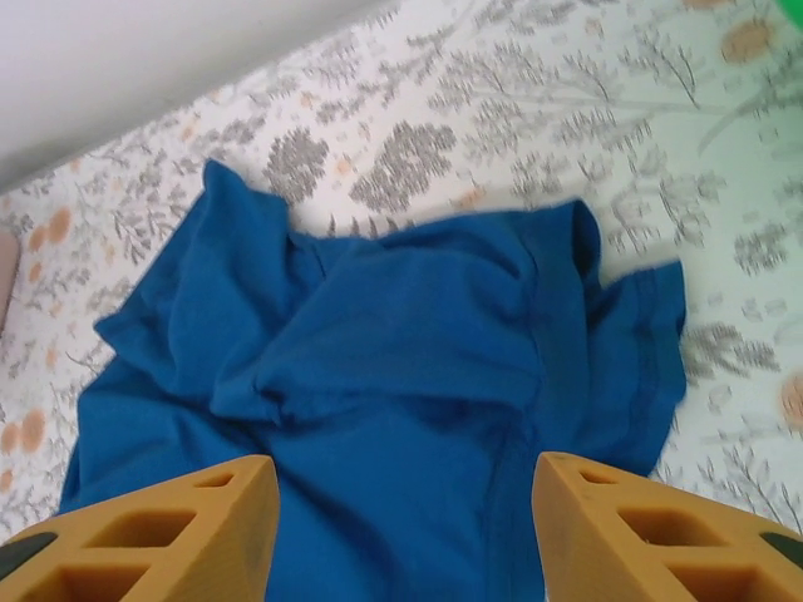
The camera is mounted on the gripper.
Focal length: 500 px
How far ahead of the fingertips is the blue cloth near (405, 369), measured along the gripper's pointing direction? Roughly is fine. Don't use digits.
one hundred two millimetres

